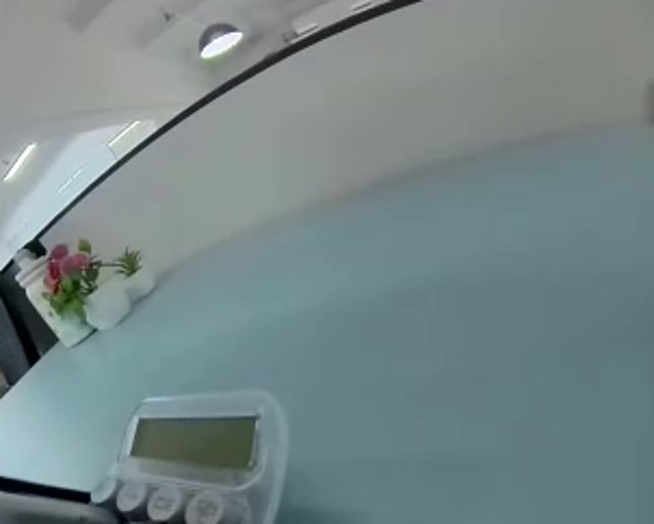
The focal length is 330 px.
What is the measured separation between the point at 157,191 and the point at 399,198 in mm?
440

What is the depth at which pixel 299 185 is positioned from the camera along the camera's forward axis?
0.581 meters

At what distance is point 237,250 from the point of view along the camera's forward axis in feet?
1.779

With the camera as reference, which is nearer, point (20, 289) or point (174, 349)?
point (174, 349)

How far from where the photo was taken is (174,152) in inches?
22.32

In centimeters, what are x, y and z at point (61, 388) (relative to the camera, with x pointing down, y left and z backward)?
(15.7, 35.3, -31.7)

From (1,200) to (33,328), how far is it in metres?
6.052

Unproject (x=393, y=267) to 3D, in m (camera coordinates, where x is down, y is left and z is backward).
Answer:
(0.004, -0.060, -0.314)

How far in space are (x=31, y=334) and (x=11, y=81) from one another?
3276 mm

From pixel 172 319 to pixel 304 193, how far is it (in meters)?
0.317

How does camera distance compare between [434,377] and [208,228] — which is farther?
[208,228]

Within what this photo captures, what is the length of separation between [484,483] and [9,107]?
378.3cm

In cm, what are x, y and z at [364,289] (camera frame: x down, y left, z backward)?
(2.3, -3.3, -29.6)

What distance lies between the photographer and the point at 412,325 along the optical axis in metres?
0.231

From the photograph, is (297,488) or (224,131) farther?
(224,131)

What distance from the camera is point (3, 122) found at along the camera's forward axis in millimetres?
1997

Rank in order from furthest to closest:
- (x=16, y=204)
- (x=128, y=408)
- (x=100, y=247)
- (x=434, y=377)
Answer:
(x=16, y=204) > (x=100, y=247) > (x=128, y=408) > (x=434, y=377)

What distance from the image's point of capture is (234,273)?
44.5 centimetres

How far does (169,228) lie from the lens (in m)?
0.623

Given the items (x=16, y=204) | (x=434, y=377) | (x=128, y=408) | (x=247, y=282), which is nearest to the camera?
(x=434, y=377)

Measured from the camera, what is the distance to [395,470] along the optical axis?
0.446ft

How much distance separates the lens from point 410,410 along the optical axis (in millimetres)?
167

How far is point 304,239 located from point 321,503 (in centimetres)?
36.7
